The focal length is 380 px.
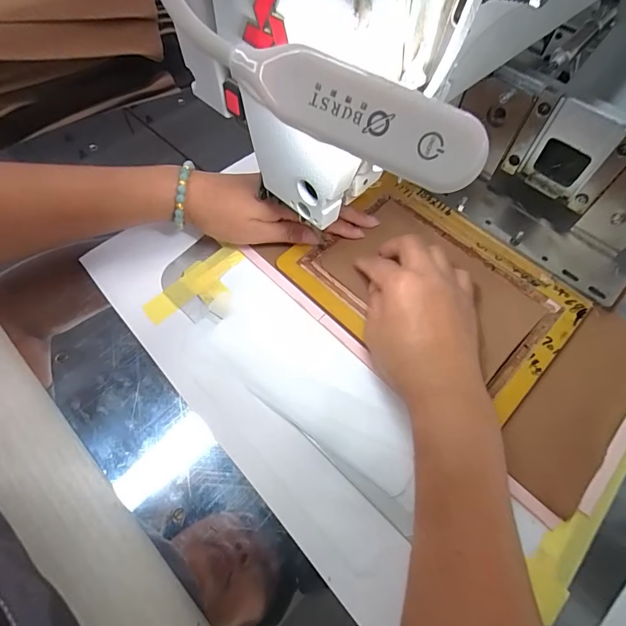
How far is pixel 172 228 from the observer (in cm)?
37.4

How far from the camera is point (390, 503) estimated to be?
265 mm

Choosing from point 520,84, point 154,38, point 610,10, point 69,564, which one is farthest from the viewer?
point 154,38

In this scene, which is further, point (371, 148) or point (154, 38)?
point (154, 38)

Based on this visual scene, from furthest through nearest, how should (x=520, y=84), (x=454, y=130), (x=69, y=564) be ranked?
1. (x=520, y=84)
2. (x=69, y=564)
3. (x=454, y=130)

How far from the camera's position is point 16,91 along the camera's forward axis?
46.6cm

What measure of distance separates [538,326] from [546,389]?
0.056 metres

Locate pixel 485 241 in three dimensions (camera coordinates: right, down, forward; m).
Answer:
(0.165, -0.068, 0.366)

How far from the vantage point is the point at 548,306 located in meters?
0.339

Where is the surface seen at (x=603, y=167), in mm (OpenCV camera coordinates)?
(242, -121, 320)

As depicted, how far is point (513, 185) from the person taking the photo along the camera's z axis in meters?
0.382

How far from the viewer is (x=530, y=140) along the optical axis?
347 mm

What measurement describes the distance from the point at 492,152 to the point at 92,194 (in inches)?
14.24

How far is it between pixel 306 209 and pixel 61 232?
0.676 feet

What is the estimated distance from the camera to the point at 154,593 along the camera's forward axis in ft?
0.820

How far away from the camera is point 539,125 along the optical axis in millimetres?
335

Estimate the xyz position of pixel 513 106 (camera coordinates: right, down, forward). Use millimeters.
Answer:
(175, -181, 336)

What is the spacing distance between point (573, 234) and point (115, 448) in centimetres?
43.6

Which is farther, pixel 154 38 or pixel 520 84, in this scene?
pixel 154 38

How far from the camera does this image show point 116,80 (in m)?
0.502

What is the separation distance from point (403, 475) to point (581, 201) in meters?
0.291

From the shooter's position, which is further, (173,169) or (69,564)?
(173,169)

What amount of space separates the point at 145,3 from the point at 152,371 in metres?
0.456
